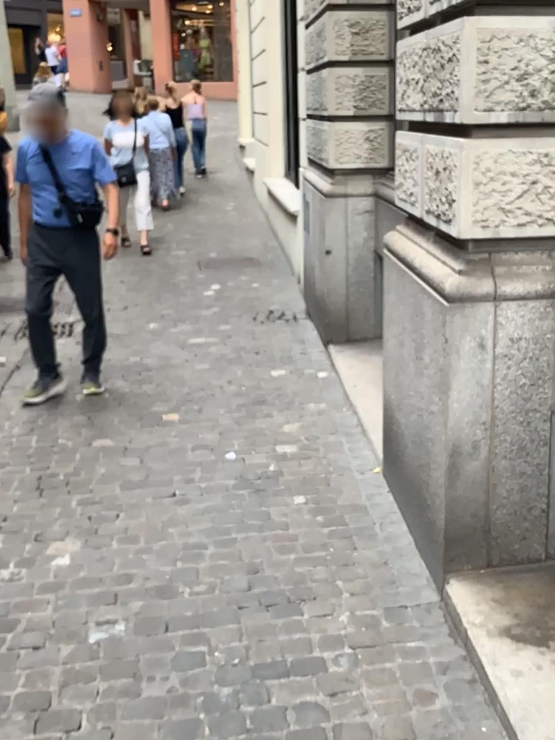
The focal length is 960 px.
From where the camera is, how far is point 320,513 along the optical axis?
360cm

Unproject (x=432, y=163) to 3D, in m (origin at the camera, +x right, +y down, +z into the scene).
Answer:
(0.49, -0.65, 2.97)

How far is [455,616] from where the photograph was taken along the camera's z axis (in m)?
2.70

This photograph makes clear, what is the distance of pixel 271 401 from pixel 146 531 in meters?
1.57

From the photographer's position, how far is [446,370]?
2.81m

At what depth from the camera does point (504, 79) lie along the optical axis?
8.29 ft

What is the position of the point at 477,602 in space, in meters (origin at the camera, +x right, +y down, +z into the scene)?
(0.57, 0.66, 2.72)

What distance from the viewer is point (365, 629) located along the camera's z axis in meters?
2.77

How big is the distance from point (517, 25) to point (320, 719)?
72.6 inches

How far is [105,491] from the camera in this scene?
3883 mm

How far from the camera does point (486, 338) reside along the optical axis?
2697 millimetres

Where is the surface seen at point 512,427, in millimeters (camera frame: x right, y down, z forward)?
(685, 169, 2769)

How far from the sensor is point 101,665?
265cm

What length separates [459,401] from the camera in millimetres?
2739
